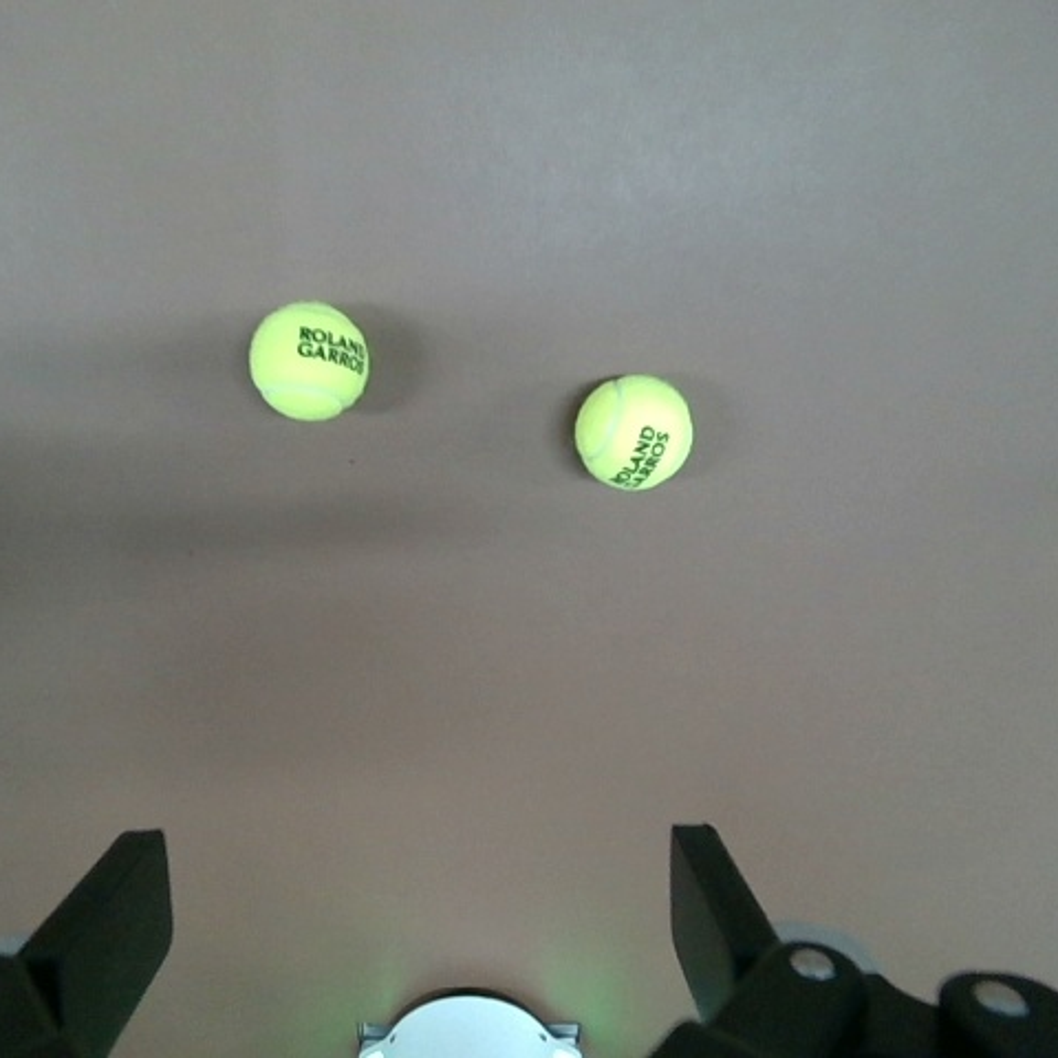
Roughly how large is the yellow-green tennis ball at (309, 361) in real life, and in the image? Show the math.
True size ≈ 6.7 cm
Endpoints: (250, 361), (369, 361)
Apparent size = 369 - 250 = 119 px
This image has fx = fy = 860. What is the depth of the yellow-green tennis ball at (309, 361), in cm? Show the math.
Depth = focal length * true size / apparent size = 860 * 6.7 / 119 = 48.4 cm
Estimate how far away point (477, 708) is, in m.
0.612
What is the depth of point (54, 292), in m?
0.521
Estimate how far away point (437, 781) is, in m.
0.633
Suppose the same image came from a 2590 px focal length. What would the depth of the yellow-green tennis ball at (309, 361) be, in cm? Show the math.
Depth = focal length * true size / apparent size = 2590 * 6.7 / 119 = 145.8 cm
